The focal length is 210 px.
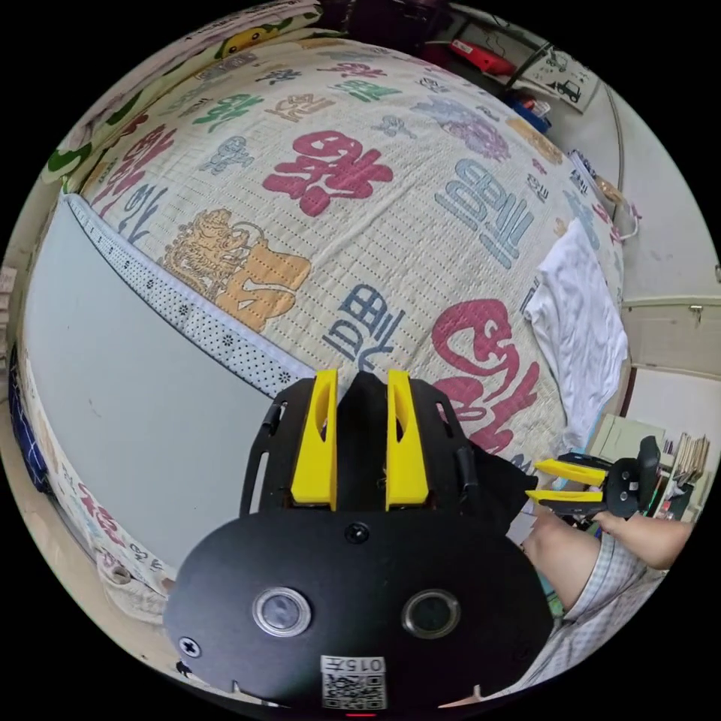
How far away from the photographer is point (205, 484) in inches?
9.53

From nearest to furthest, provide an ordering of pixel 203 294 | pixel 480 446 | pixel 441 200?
pixel 203 294 < pixel 441 200 < pixel 480 446

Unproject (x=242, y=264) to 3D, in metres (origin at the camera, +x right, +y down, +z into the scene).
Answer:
(-0.161, -0.138, 0.236)

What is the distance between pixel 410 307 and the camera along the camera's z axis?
10.99 inches

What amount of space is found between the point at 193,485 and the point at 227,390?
0.186m

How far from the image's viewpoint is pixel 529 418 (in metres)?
0.352

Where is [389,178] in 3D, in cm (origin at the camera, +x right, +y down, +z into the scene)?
(4.3, -30.1, 25.3)

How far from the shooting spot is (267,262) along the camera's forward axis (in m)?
0.243

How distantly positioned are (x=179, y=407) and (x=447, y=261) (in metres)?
0.448

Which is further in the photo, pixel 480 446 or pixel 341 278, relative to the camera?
pixel 480 446

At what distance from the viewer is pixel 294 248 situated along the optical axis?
0.248 m

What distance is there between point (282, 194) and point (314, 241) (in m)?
0.098

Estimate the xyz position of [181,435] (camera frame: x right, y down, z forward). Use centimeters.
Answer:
(-26.5, 9.9, 23.1)

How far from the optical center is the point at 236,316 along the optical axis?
24.3 cm

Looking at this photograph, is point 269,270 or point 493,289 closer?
point 269,270

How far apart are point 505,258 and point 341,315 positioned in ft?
1.020

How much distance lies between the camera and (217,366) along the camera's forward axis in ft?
0.768

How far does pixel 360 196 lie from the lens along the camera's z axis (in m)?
0.252

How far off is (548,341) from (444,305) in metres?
0.236

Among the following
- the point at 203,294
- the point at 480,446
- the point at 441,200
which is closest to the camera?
the point at 203,294

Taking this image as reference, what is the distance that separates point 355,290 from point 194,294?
0.226 metres

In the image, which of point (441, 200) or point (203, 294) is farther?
point (441, 200)

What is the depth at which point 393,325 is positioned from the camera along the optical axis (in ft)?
0.914
